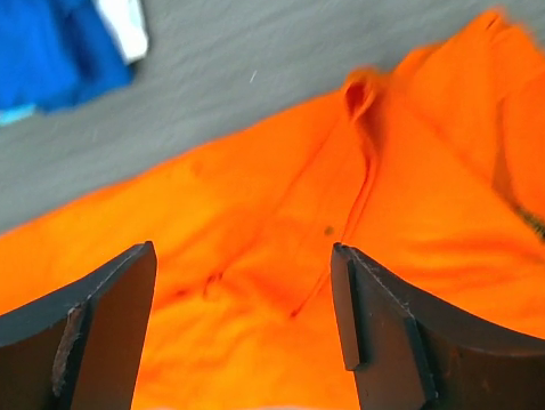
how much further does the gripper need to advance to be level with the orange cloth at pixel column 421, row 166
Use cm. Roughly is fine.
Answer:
8 cm
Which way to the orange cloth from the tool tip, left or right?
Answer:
right
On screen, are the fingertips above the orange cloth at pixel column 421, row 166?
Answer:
no
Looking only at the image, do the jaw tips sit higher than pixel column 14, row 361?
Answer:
yes
